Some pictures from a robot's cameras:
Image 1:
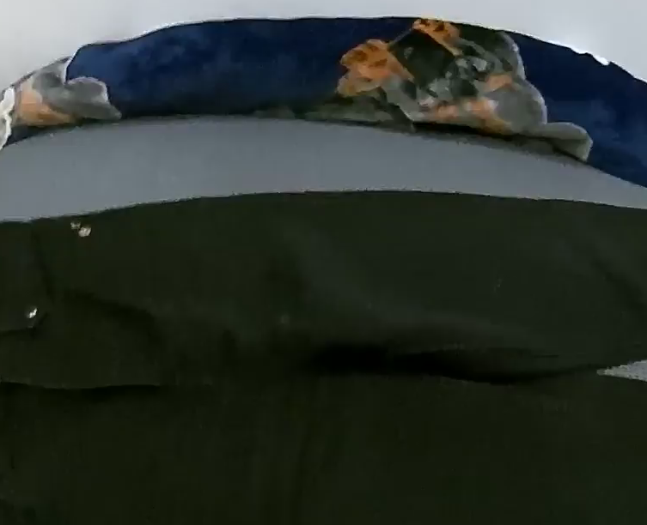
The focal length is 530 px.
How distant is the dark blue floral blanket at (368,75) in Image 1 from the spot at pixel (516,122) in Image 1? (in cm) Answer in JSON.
{"estimate_cm": 16.5}

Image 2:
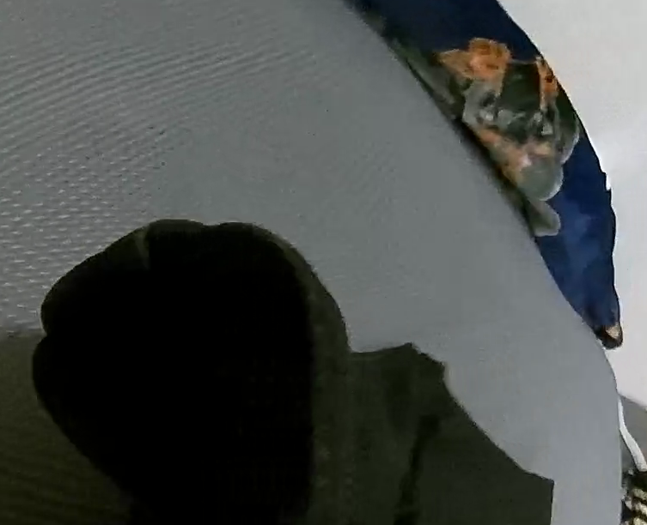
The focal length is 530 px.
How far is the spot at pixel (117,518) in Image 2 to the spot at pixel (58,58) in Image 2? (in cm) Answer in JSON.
{"estimate_cm": 20.8}

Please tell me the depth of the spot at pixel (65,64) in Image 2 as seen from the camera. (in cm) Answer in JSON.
{"estimate_cm": 21.9}

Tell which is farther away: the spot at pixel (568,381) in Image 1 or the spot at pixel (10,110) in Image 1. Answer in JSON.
{"estimate": "spot at pixel (10,110) in Image 1"}

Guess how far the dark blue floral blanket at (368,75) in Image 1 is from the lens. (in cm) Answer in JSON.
{"estimate_cm": 54.3}

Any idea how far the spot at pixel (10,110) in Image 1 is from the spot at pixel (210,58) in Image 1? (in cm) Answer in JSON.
{"estimate_cm": 26.5}

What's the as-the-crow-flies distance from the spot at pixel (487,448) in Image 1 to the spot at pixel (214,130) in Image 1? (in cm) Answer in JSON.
{"estimate_cm": 44.0}

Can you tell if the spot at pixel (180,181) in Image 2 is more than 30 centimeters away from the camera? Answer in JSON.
{"estimate": false}

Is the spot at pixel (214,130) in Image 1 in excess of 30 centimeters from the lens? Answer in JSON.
{"estimate": true}

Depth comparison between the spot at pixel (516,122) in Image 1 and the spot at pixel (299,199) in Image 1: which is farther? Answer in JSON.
{"estimate": "spot at pixel (516,122) in Image 1"}

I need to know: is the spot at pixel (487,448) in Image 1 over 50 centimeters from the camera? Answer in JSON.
{"estimate": false}

